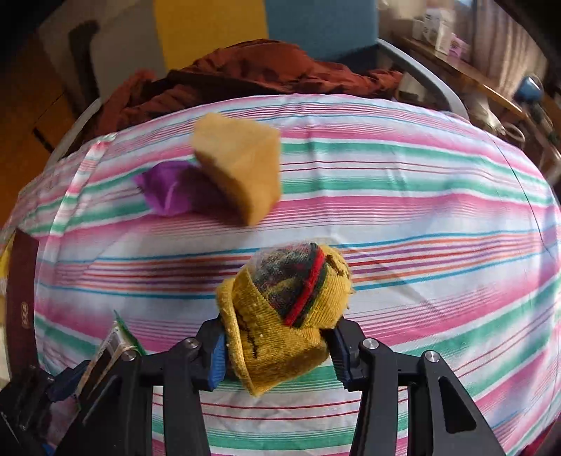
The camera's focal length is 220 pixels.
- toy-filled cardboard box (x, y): no toy-filled cardboard box in view
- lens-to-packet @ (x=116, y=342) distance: 10 centimetres
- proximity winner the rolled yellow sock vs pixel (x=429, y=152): the rolled yellow sock
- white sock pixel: not in this picture
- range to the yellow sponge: 11 centimetres
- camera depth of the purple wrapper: 12 centimetres
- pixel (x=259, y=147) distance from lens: 11 centimetres
